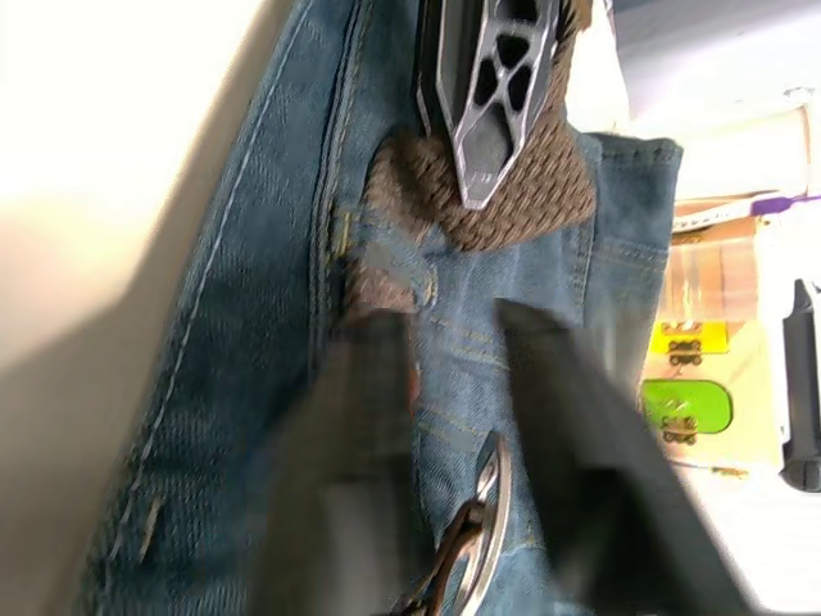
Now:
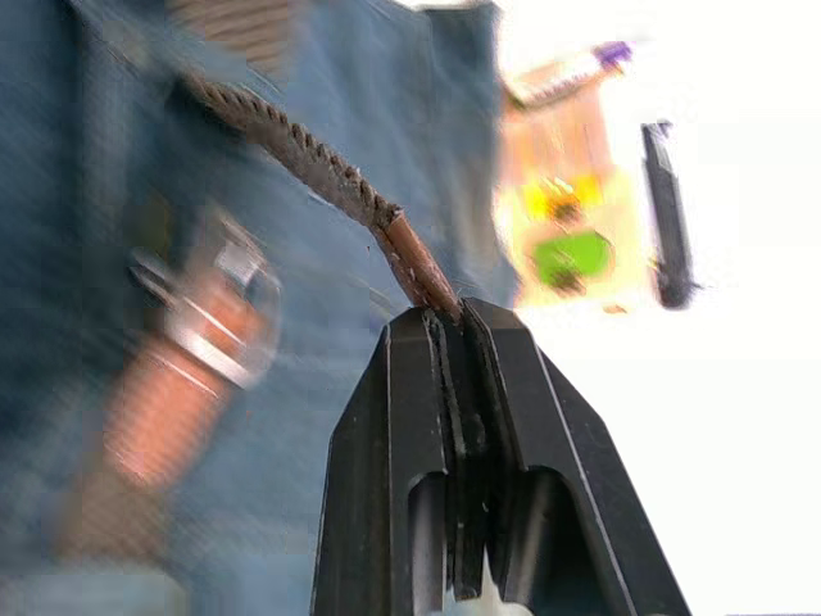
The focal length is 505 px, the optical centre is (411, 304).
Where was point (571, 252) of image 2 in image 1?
[686, 398]
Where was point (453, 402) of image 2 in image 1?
on the gripper
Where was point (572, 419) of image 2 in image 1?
on the gripper
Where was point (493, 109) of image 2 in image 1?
[663, 256]
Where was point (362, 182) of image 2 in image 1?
moved
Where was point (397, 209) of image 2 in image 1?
moved
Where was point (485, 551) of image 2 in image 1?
on the gripper
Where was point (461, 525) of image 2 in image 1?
on the gripper
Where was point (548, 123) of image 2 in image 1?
[688, 263]
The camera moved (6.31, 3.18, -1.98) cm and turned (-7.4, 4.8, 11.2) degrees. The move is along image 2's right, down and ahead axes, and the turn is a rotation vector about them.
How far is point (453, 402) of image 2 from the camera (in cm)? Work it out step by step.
Match in image 1: it moves with the camera, so can't triangulate
Estimated depth: about 6.8 cm
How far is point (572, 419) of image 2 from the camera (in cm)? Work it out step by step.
Match in image 1: it moves with the camera, so can't triangulate
Estimated depth: about 6.3 cm
